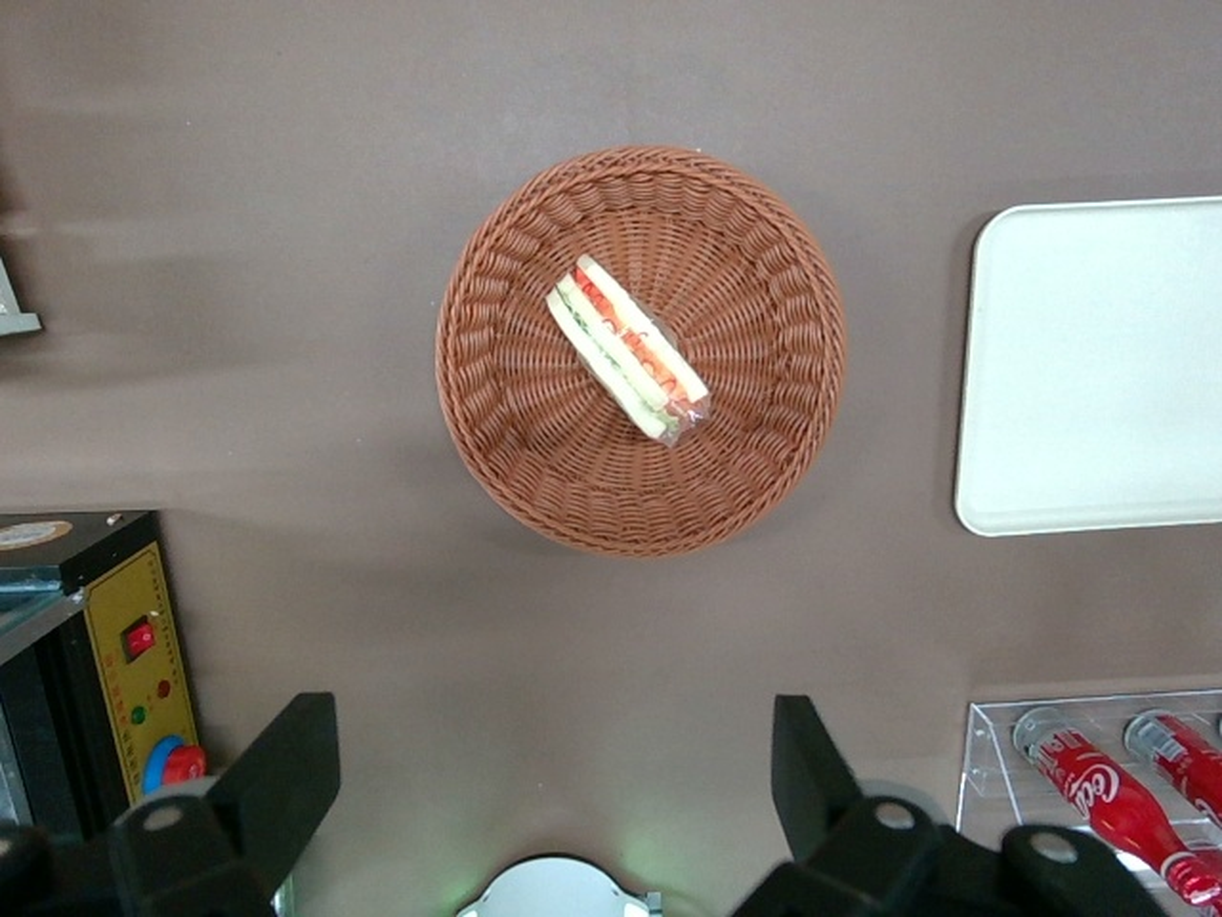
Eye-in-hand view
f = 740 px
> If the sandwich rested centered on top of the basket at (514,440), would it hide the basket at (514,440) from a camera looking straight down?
No.
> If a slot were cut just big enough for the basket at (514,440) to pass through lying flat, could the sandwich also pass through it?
Yes.
